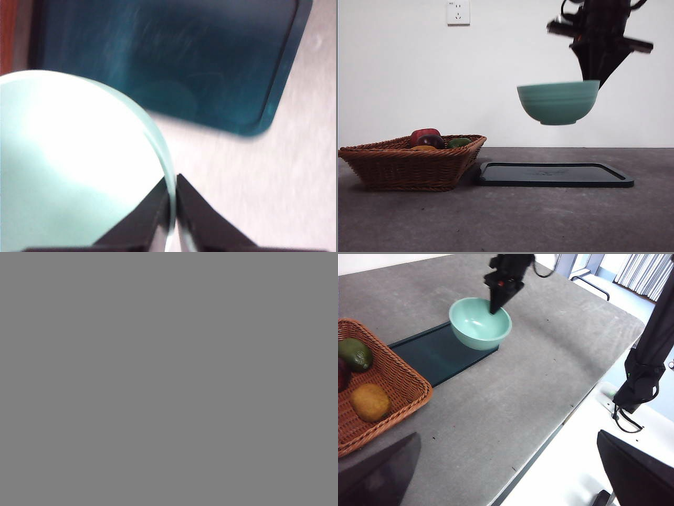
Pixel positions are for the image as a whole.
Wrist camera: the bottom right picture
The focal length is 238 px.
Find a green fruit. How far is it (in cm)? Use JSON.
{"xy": [355, 354], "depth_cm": 46.4}
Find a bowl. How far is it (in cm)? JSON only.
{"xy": [480, 323], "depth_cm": 61.5}
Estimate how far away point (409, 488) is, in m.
0.381
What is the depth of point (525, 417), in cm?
51.9
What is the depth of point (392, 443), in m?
0.424
